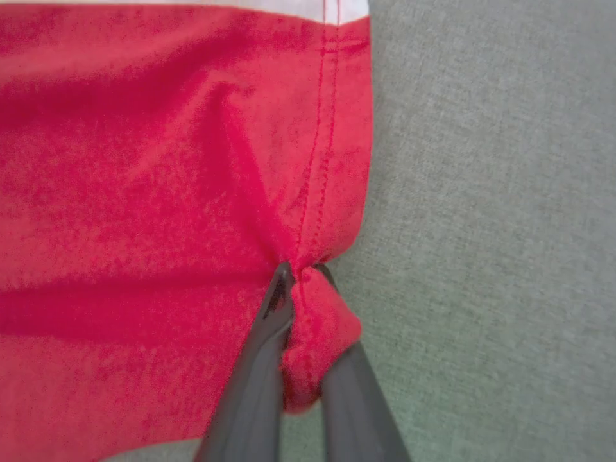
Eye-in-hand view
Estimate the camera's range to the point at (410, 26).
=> The camera is 15.1 cm from the point at (410, 26).
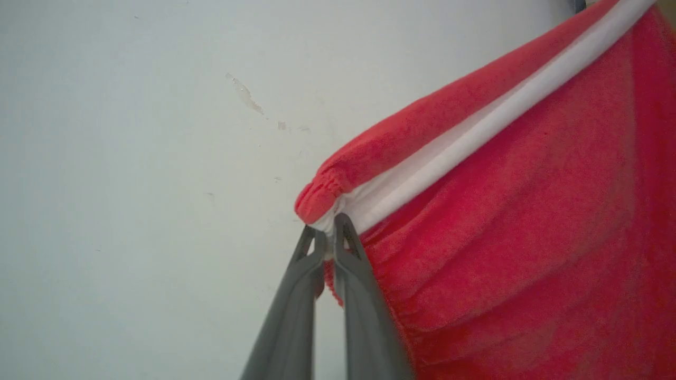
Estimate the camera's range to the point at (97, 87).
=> The camera is 38.2 cm from the point at (97, 87).
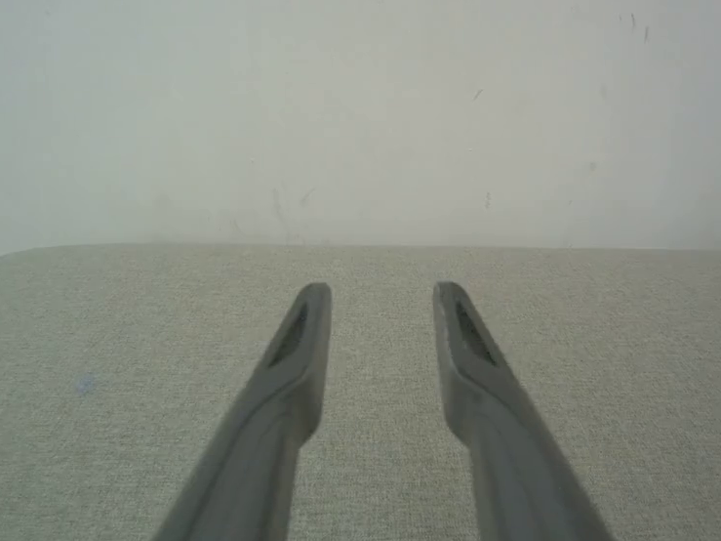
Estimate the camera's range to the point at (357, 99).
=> The camera is 55.4 cm from the point at (357, 99).
